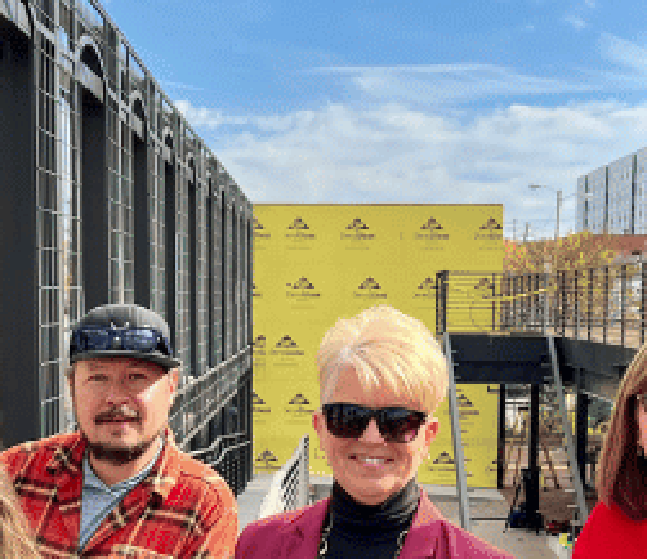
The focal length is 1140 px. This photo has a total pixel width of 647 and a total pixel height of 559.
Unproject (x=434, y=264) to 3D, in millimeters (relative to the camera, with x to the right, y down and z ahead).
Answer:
(2896, -358, 30524)

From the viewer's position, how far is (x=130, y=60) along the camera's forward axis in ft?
50.5

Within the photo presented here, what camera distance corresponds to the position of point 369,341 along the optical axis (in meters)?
1.89

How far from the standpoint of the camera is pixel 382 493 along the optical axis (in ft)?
6.07

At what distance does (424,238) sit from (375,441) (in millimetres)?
28708

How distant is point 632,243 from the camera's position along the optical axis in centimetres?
6262

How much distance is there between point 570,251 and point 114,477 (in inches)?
2415

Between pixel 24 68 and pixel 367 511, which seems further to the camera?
pixel 24 68

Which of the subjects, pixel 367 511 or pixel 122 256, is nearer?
pixel 367 511

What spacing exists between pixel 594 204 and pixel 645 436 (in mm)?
79855

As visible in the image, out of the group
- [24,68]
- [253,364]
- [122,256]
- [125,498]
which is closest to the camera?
[125,498]

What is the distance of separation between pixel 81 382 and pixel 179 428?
38.1 feet

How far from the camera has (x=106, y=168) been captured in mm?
13399

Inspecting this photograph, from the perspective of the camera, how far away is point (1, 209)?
954 centimetres

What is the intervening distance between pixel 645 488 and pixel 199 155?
865 inches

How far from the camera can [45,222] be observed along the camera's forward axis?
9.79 metres

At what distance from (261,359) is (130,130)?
16.8 meters

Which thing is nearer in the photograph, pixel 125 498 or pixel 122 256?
pixel 125 498

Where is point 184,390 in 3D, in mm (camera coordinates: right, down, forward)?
(-1746, 1393, 14184)

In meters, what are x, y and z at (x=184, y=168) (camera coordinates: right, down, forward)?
(-2.53, -1.97, 20.91)

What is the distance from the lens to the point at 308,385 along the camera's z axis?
3128cm

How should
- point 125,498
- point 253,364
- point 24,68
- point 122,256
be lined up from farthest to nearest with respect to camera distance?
point 253,364 → point 122,256 → point 24,68 → point 125,498

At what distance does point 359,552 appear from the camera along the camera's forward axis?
73.4 inches
